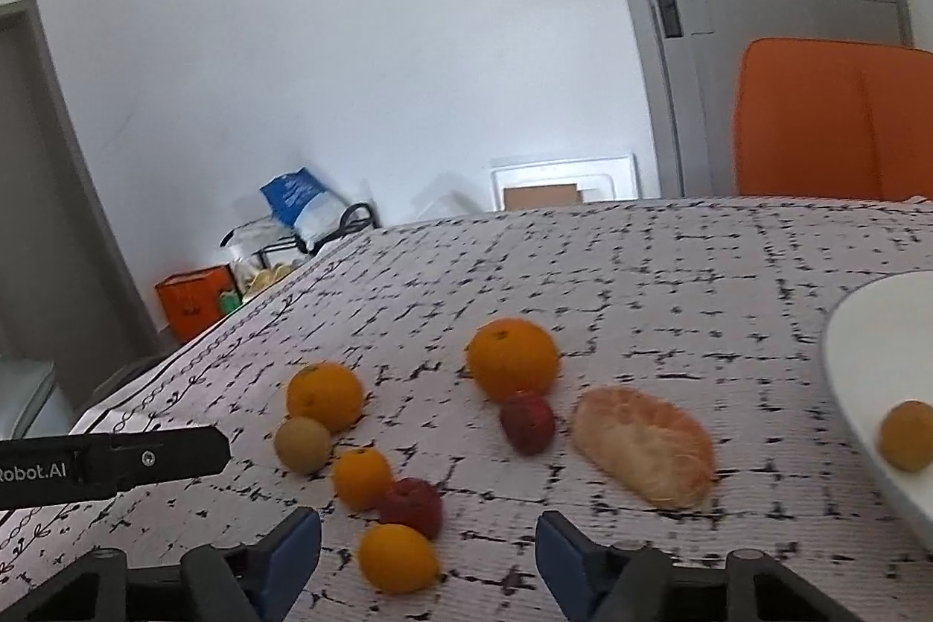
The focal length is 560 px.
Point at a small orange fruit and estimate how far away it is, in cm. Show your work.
Pixel: (511, 356)
Opposite edges: (467, 365), (558, 350)
Apparent size = √((558 − 467)² + (365 − 350)²) = 92 px
Physical size ≈ 4.2 cm
Depth = focal length × physical size ÷ apparent size = 560 × 4.2 ÷ 92 = 25.6 cm
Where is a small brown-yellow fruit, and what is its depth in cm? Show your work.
Pixel: (300, 440)
Opposite edges: (285, 466), (321, 424)
Apparent size = √((321 − 285)² + (466 − 424)²) = 55 px
Physical size ≈ 2.6 cm
Depth = focal length × physical size ÷ apparent size = 560 × 2.6 ÷ 55 = 26.5 cm
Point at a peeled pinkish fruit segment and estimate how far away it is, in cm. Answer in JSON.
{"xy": [643, 440], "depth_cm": 19.3}
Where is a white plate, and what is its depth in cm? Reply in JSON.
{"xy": [871, 356], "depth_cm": 17.4}
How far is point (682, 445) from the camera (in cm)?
18.2
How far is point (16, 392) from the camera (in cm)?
124.6
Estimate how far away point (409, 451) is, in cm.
24.9
